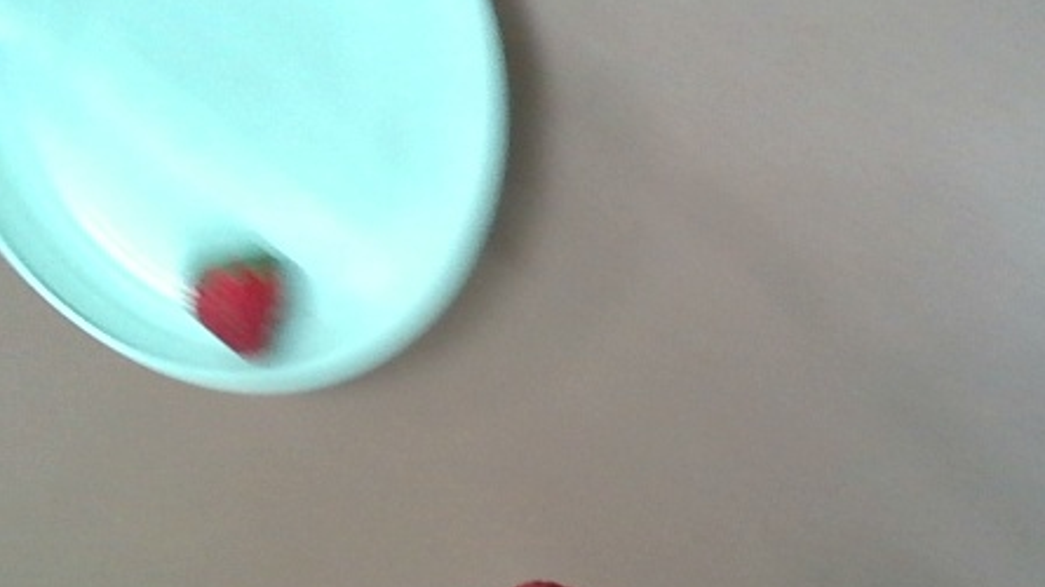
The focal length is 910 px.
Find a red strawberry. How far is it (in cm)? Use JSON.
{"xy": [236, 299], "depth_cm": 29.9}
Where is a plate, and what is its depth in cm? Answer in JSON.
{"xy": [200, 36], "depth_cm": 29.6}
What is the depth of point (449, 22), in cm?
27.4
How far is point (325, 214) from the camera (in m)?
0.309
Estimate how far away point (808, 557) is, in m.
0.327
